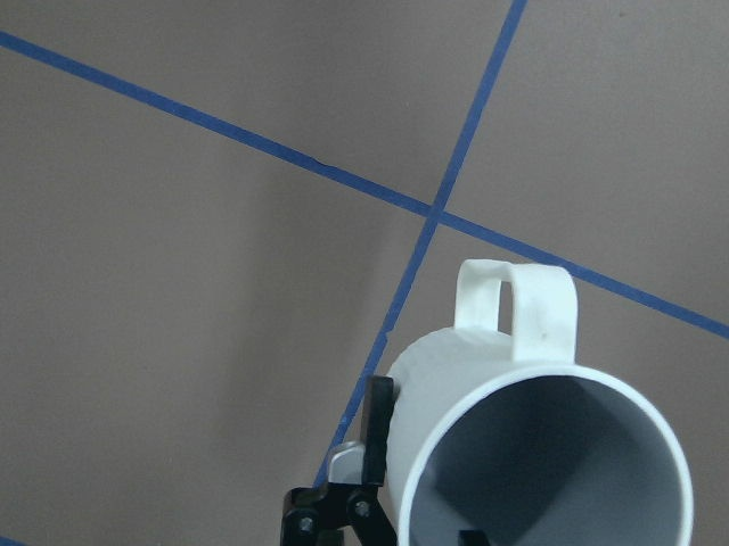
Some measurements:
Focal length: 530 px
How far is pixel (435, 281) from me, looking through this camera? Approx. 42.0 cm.
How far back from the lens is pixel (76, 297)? Approx. 41.4 cm.
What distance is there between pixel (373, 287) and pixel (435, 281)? Approx. 5.0 cm.
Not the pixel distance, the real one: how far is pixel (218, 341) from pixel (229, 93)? Approx. 19.1 cm.
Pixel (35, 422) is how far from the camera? Approx. 43.1 cm.
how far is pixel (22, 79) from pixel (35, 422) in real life Approx. 26.9 cm.
